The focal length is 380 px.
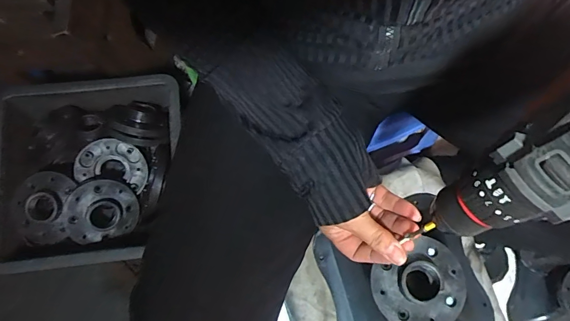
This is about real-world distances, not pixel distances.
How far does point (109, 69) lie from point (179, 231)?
37.5 cm

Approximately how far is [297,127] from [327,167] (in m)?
0.04

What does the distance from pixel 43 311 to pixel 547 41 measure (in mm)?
880

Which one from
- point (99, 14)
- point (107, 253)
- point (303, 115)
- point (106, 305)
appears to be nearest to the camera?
point (303, 115)

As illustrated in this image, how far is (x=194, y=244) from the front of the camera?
34.3cm

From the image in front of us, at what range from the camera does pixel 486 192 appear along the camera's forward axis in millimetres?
234

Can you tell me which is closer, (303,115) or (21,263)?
(303,115)

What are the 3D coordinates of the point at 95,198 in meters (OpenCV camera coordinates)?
(-0.261, 0.053, 0.526)

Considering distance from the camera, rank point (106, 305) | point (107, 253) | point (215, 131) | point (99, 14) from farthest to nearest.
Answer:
point (106, 305), point (99, 14), point (107, 253), point (215, 131)

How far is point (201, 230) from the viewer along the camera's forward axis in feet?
1.14

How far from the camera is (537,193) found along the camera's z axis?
0.663 ft

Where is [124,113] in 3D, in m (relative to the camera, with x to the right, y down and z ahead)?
(-0.236, -0.068, 0.560)

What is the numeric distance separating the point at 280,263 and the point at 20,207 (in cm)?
39.9

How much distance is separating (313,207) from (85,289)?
59.6 cm

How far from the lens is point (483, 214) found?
24.1 centimetres

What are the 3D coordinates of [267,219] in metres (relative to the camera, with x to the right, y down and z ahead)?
(-0.017, 0.056, 0.365)

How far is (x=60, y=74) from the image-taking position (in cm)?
67.8

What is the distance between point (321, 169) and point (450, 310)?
0.702ft

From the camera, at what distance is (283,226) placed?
371mm

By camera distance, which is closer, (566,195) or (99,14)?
(566,195)

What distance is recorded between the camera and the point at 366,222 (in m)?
0.34

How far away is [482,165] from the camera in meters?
0.24

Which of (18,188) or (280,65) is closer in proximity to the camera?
(280,65)
